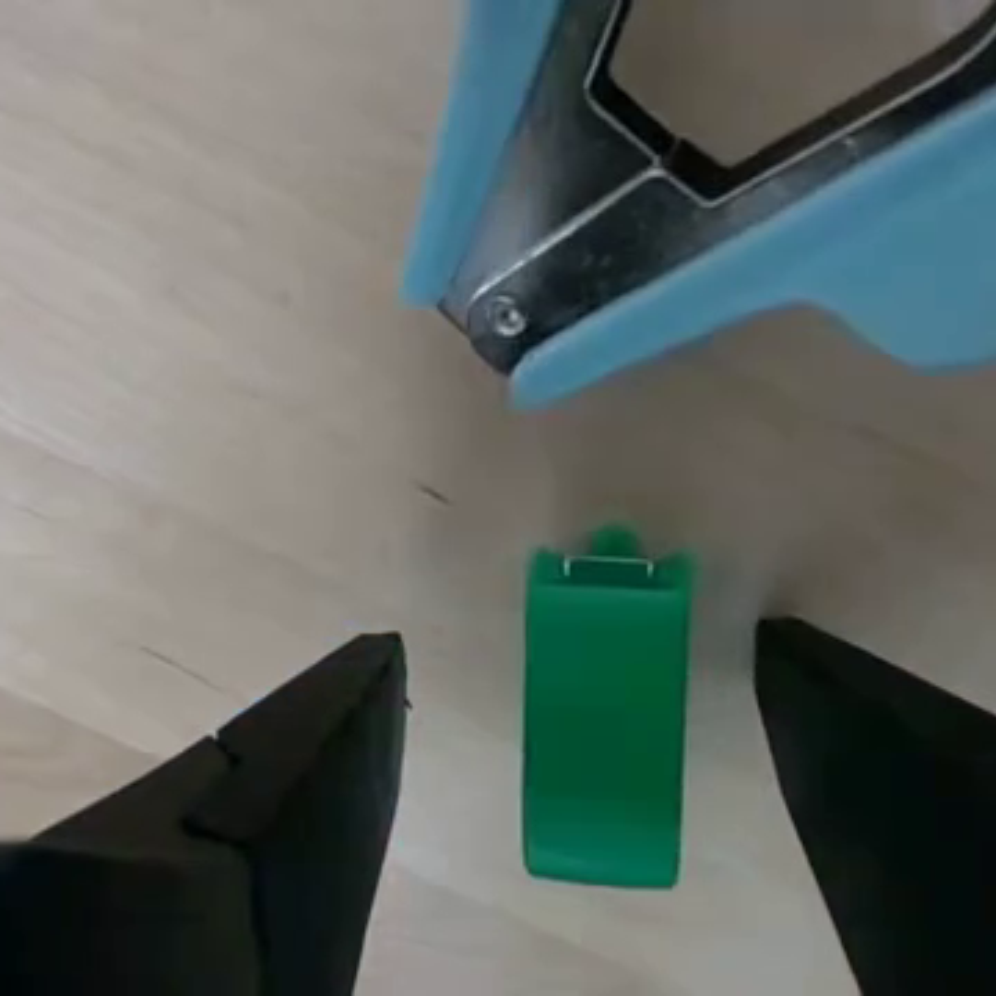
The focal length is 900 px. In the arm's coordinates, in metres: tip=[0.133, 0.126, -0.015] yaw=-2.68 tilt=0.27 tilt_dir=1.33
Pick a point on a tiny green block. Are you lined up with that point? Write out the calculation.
Tiny green block: at (604, 723)
Spot straight below the gripper: (583, 656)
Error right in the picture ≈ 0.004 m
Error up in the picture ≈ 0.007 m, ignoring height (the point only appears below the landing spot because of the viewpoint)
Picture right, in the arm's axes = (cos(yaw), sin(yaw)) = (cos(-2.68), sin(-2.68)) = (-0.895, -0.445)
Picture up, in the arm's axes = (-sin(yaw), cos(yaw)) = (0.445, -0.895)
Move = error right * picture right + error up * picture up = 0.004 * (-0.895, -0.445) + 0.007 * (0.445, -0.895) = (0.000, -0.008) m
Target = tip + move = (0.133, 0.126) + (0.000, -0.008) = (0.133, 0.118) m
Distance to move = sqrt(0.000^2 + (-0.008)^2) = 0.008 m
Lined up (within 0.02 m)? 0.008 < 0.02, so yes
